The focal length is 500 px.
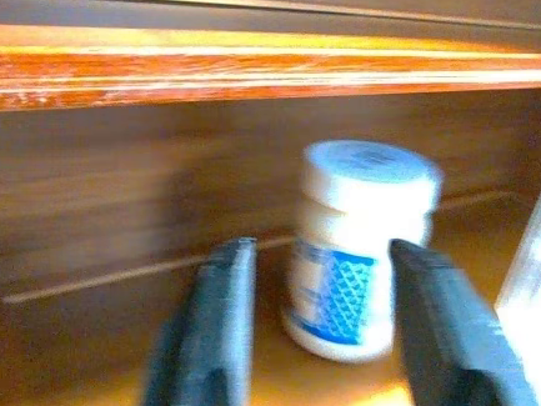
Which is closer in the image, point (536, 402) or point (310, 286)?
point (536, 402)

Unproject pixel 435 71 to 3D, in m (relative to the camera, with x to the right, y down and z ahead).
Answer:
(0.064, -0.051, 0.192)

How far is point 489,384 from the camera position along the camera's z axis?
0.068 m

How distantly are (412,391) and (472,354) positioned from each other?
0.020 meters

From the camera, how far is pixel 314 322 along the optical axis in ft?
0.902

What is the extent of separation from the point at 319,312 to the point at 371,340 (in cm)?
3.4

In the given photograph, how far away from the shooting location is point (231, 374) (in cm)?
7.2

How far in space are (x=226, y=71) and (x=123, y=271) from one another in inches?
8.99

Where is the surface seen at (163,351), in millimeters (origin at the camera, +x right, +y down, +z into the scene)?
(-16, 23, 75)

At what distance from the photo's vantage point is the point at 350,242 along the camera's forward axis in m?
0.252

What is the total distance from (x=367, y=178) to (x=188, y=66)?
0.131m

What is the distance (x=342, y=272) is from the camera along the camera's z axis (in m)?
0.257

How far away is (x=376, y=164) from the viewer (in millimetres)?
266

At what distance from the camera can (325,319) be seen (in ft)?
0.884

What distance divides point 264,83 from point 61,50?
57 mm

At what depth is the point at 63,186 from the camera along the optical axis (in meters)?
0.302

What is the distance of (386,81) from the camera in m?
0.180

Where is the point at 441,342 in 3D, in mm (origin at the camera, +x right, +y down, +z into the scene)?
(27, 22, 76)

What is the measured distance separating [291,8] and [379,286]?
0.158 m
